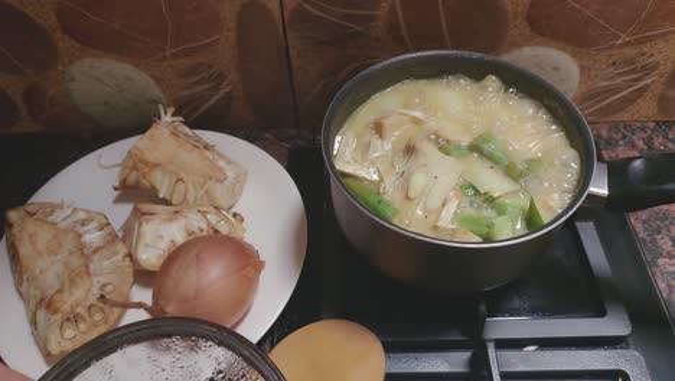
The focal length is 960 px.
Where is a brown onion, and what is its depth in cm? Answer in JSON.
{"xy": [205, 280], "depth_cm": 63.1}
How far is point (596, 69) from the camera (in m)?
0.739
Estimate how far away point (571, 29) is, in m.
0.705
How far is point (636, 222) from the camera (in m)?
0.727
